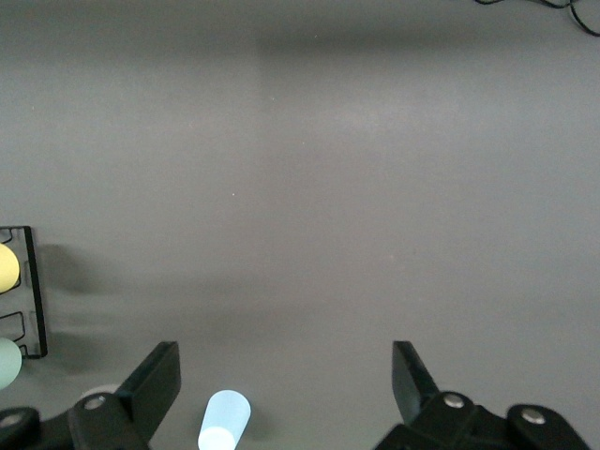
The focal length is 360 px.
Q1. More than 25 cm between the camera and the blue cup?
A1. Yes

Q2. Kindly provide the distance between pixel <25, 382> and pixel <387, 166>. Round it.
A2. 72 cm

